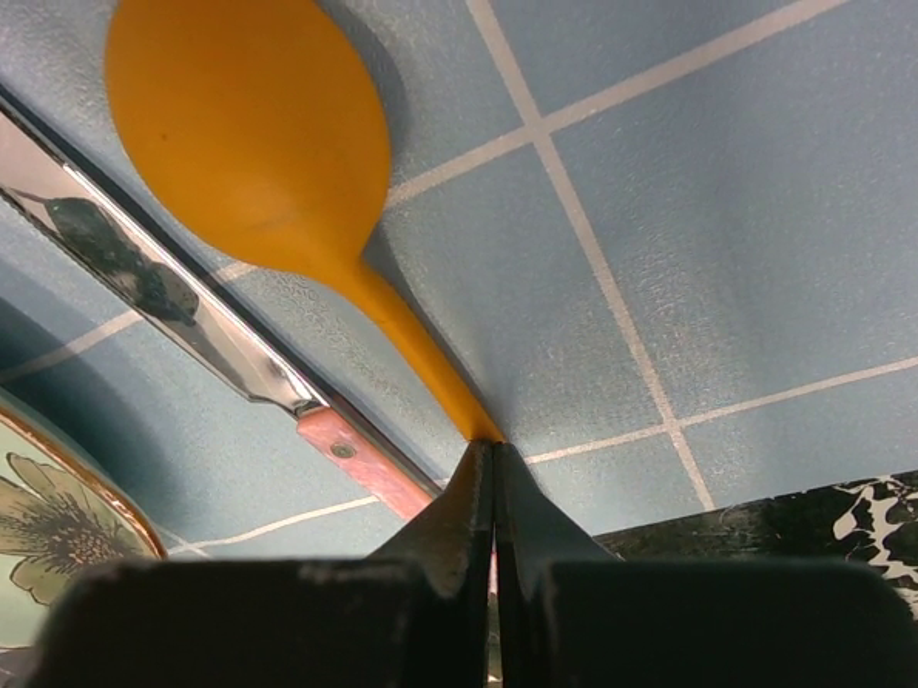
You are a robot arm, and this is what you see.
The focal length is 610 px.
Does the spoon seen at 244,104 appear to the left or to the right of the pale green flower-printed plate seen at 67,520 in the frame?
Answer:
right
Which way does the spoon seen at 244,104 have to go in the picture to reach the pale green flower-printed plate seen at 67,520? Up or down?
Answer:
down
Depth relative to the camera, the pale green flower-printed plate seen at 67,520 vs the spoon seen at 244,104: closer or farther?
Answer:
farther
